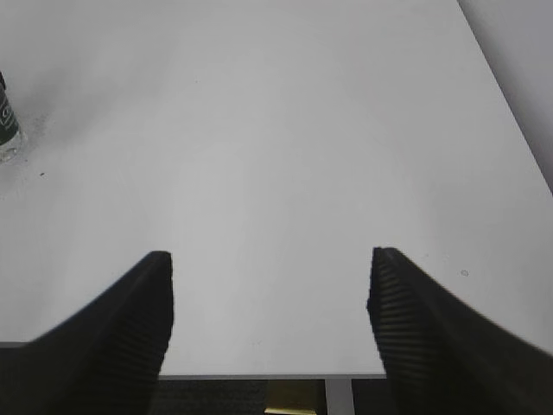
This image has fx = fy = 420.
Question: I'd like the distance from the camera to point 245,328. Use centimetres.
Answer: Approximately 34.0 cm

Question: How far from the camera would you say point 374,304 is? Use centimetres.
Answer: Approximately 11.6 cm

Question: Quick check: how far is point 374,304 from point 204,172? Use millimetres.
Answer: Approximately 334 mm

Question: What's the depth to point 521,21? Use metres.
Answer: Approximately 0.524 m

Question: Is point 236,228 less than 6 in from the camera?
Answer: Nope

